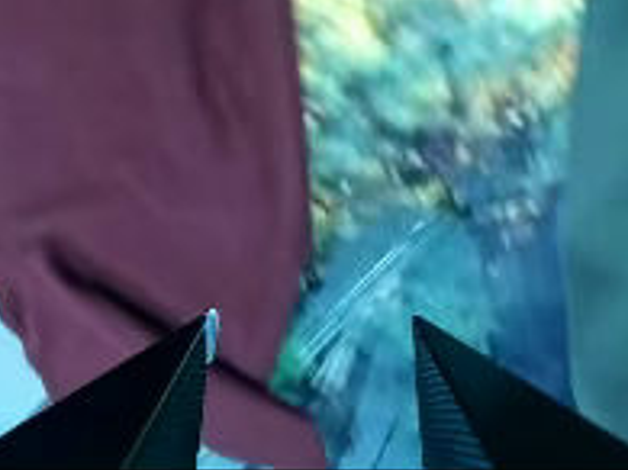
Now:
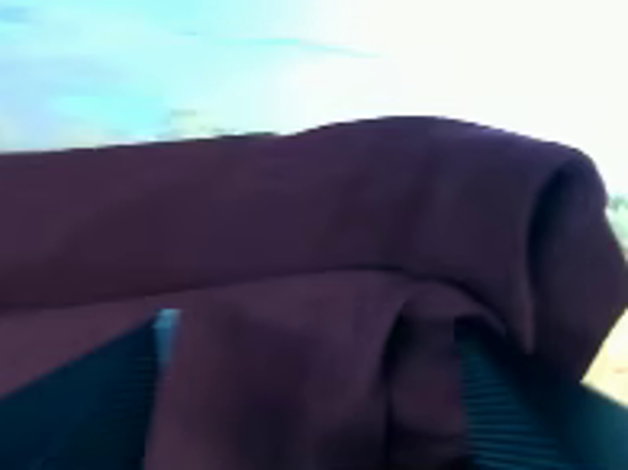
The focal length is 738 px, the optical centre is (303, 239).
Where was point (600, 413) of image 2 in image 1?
on the gripper
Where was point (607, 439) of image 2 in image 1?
on the gripper
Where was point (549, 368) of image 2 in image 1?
on the gripper
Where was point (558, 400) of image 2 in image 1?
on the gripper
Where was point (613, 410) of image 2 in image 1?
on the gripper
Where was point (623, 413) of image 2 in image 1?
on the gripper
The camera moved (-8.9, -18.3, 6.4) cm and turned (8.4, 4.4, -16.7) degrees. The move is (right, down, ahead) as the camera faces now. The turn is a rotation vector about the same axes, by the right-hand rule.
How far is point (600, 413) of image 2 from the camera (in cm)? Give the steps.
Match in image 1: it moves with the camera, so can't triangulate
Depth ≈ 13.8 cm
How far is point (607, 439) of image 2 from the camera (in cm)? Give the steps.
Match in image 1: it moves with the camera, so can't triangulate
Depth ≈ 13.0 cm
